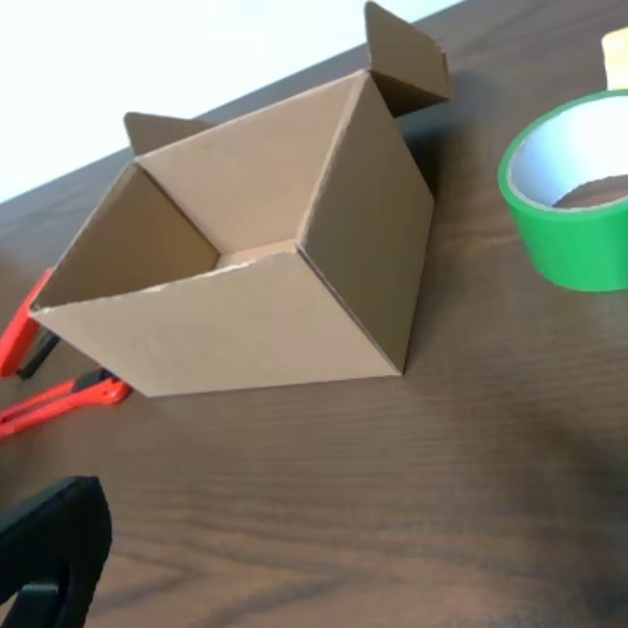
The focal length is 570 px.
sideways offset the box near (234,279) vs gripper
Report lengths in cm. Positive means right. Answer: -6.1
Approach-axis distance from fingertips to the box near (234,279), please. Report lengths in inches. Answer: 6.2
